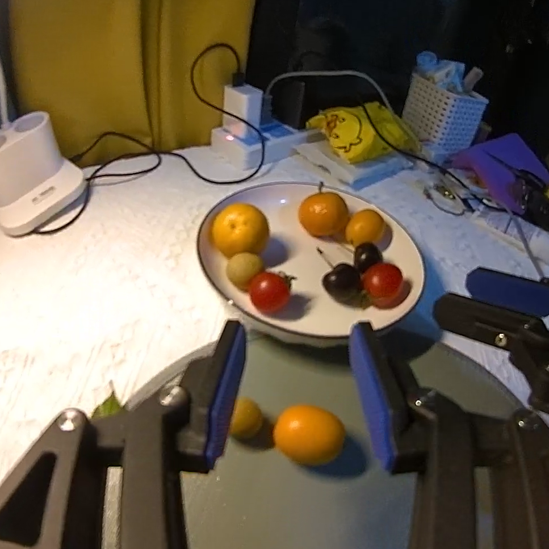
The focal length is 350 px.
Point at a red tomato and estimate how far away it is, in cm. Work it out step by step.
Pixel: (270, 289)
Edge pixels: (248, 292), (289, 292)
Size in pixels = 289 - 248 = 41 px
True size ≈ 2.7 cm
Distance = focal length · true size / size in pixels = 350 · 2.7 / 41 = 23.0 cm
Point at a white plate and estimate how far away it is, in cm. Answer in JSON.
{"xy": [311, 318], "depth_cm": 23.8}
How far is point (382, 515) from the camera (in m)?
0.14
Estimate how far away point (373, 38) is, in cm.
55.9
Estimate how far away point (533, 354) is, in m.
0.10
